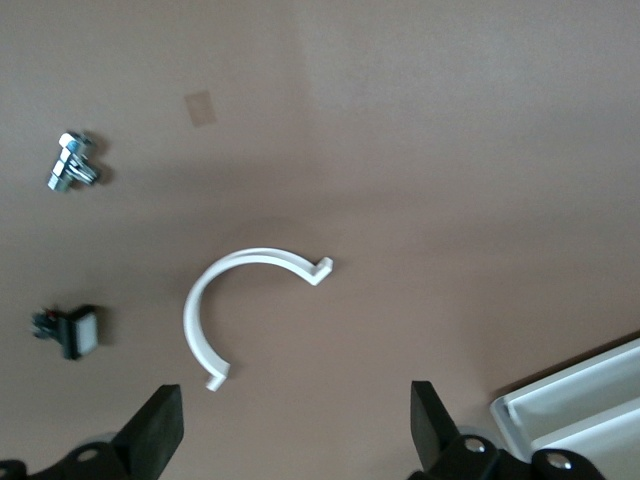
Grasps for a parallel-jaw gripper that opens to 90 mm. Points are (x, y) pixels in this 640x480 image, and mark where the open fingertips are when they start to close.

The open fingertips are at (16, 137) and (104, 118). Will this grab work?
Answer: No

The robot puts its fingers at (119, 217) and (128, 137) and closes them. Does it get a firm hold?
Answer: No

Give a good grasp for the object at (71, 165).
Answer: [[50, 156], [109, 176]]

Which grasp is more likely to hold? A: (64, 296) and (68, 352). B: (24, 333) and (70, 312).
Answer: A

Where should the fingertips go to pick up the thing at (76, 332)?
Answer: [[23, 321], [108, 331]]

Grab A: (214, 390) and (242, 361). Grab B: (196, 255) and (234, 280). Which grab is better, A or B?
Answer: B

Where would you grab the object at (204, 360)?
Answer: [[196, 266], [219, 283]]

